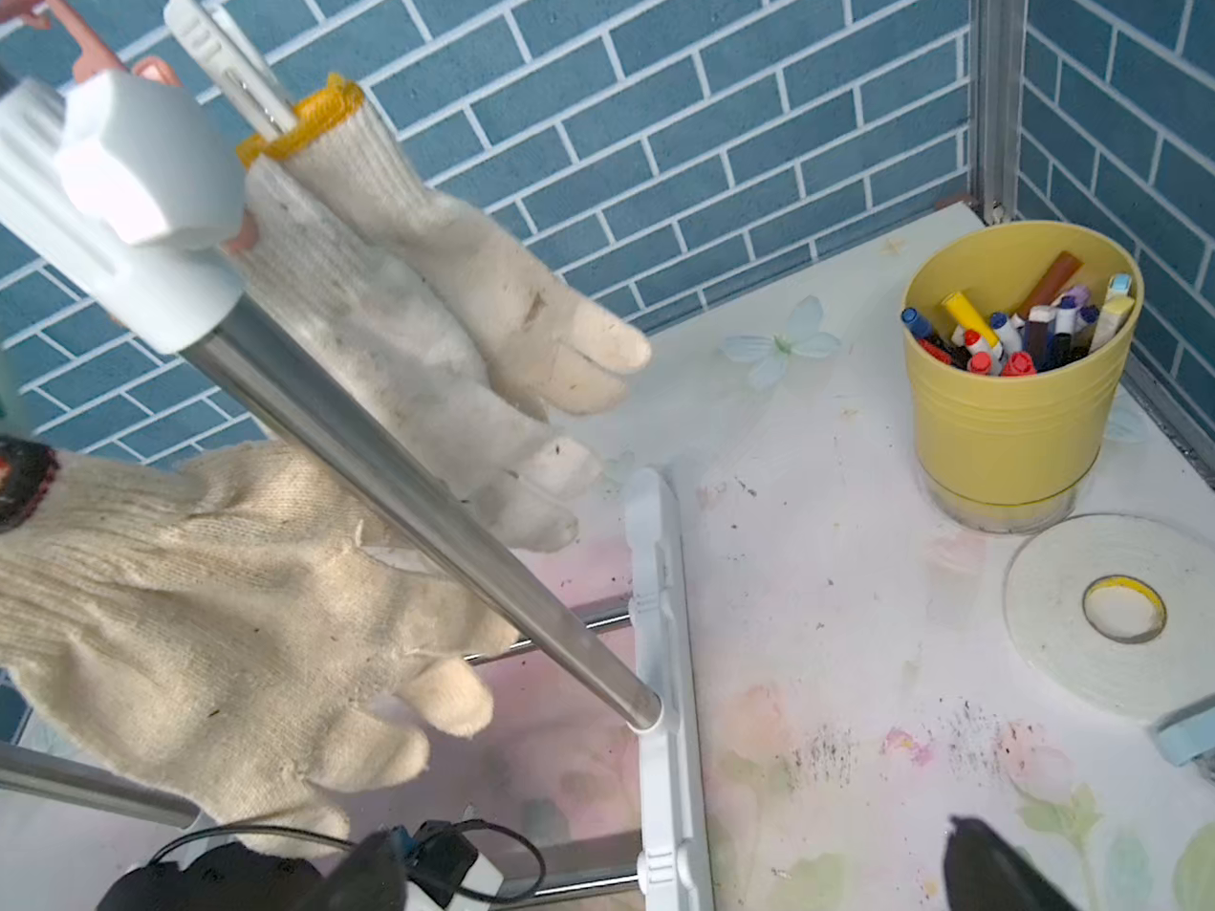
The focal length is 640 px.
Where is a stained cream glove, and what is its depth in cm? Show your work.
Position in the image: (186, 615)
Endpoints: (109, 765), (248, 446)
Apparent size = sqrt((248 - 109)**2 + (765 - 446)**2) = 348 px
Actual size ~ 11.2 cm
Distance from the camera = focal length * actual size / apparent size = 640 * 11.2 / 348 = 20.6 cm
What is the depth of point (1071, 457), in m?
0.38
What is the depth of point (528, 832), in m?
0.44
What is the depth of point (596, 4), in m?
0.50
